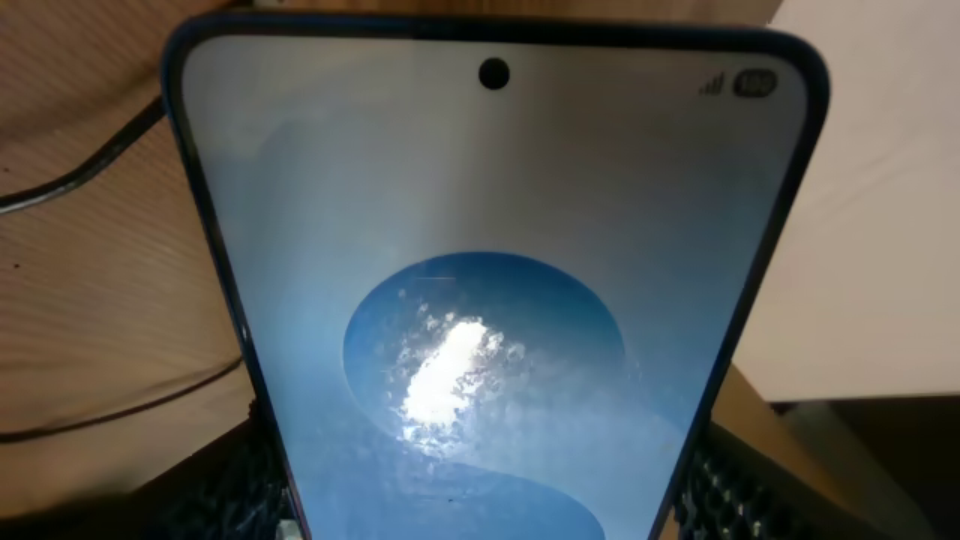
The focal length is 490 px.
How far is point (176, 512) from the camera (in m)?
0.062
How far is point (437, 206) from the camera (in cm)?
6.6
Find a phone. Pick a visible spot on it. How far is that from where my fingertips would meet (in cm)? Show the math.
Where the fingertips would meet: pixel (478, 443), depth ~ 9.5 cm
Phone: pixel (495, 189), depth ~ 6.4 cm
Ahead = object depth - fingertip depth = 6.4 - 9.5 = -3.1 cm
Right of the fingertips ~ 0.3 cm
Down from the fingertips ~ -4.4 cm
Total distance = sqrt(ahead**2 + right**2 + down**2) = sqrt((-3.1)**2 + 0.3**2 + (-4.4)**2) = 5.4 cm
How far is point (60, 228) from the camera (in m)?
0.184
